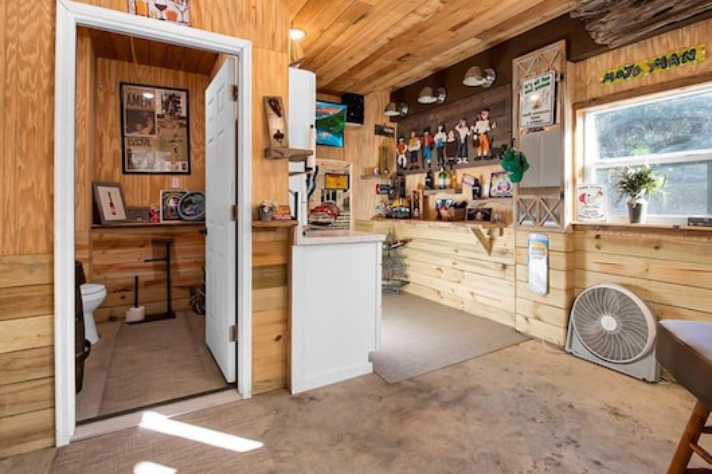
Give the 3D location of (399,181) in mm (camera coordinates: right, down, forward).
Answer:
(574, -726, 4864)

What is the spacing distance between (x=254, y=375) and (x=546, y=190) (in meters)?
2.59

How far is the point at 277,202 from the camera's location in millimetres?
2305

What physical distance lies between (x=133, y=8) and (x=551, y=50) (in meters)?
2.90

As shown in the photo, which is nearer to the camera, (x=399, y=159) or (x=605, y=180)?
(x=605, y=180)

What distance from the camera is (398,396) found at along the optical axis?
227 cm

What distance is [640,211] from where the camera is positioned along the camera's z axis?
99.0 inches

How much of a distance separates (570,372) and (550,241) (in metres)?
1.01

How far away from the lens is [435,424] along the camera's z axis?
1984 mm

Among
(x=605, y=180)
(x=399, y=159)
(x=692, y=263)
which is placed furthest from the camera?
(x=399, y=159)

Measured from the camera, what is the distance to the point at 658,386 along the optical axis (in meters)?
2.37

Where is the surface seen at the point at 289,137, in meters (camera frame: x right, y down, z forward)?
(-0.44, -0.66, 2.46)

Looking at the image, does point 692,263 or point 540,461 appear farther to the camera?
point 692,263

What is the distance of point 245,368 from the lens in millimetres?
2243

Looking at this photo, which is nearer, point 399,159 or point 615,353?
point 615,353

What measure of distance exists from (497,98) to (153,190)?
3.57 metres

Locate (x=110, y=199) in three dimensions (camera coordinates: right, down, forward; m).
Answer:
(-2.34, -0.37, 3.63)

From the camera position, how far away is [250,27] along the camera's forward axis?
2.16 meters

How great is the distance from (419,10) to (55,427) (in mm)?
3367

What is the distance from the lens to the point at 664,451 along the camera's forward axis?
1.75m

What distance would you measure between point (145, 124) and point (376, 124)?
2694 mm

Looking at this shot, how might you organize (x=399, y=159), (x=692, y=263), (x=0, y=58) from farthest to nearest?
(x=399, y=159), (x=692, y=263), (x=0, y=58)

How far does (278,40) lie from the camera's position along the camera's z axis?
7.37ft
